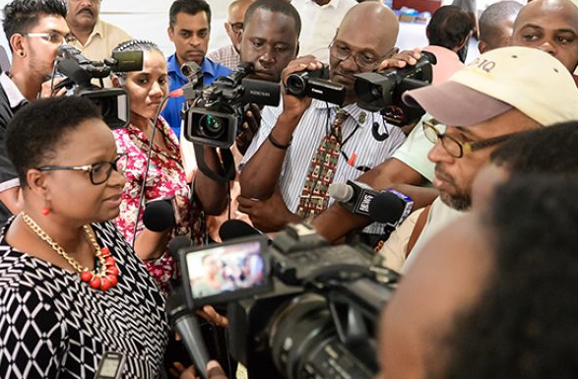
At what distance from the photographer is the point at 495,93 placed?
127 centimetres

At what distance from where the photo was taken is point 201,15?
319cm

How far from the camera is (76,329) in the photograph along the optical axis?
127 centimetres

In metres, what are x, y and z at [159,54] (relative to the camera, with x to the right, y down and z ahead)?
(-0.47, -0.49, 2.35)

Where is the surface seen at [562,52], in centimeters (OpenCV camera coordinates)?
(102, -51, 246)

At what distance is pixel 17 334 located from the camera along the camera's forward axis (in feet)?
3.91

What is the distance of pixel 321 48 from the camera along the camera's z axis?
175 inches

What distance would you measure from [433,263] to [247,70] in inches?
70.7

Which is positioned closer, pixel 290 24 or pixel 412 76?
pixel 412 76

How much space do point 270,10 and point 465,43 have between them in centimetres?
170

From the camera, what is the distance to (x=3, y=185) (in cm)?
201

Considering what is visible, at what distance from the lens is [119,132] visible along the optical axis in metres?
2.10

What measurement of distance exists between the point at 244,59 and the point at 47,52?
73 centimetres

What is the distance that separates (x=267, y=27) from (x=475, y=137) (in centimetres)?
136

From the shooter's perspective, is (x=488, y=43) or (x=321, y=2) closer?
(x=488, y=43)

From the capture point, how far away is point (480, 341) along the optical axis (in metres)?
0.43

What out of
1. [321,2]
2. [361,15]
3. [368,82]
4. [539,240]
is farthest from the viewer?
[321,2]

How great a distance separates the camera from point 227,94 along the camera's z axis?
73.8 inches

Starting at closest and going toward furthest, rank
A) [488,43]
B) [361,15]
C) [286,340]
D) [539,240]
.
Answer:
[539,240]
[286,340]
[361,15]
[488,43]

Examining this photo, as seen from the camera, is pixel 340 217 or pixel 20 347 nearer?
pixel 20 347

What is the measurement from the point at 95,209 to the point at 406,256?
28.6 inches

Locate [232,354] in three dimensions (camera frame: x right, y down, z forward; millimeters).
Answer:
(-87, 257, 1009)

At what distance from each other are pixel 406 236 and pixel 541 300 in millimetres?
1173
